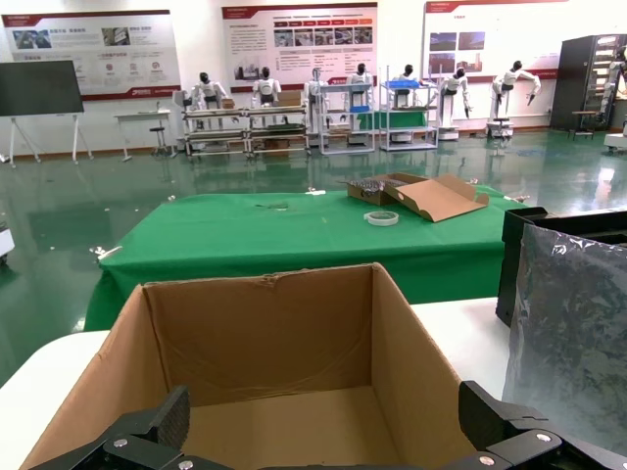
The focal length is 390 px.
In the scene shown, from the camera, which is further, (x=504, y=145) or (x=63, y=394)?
(x=504, y=145)

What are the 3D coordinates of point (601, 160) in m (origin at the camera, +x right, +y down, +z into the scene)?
(3.870, -0.976, 5.070)

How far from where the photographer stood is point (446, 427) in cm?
25.7

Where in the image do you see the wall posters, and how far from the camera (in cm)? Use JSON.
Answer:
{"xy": [299, 33], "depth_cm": 714.9}

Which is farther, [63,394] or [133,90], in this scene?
[133,90]

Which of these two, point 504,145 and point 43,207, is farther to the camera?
point 504,145

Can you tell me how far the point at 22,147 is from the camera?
664.2 cm

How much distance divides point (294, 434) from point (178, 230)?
0.785m

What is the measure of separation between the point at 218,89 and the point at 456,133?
14.620 ft

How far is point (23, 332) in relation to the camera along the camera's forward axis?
2.155m

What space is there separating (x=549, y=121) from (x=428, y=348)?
883.8 centimetres

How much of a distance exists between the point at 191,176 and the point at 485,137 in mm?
5521

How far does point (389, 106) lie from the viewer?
21.000 feet

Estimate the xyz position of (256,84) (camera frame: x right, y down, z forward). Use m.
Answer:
(-0.993, -2.696, 6.955)

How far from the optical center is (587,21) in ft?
22.610

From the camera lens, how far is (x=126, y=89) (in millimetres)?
6879

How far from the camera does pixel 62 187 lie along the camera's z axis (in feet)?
17.415

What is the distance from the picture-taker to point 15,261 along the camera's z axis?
10.116 feet
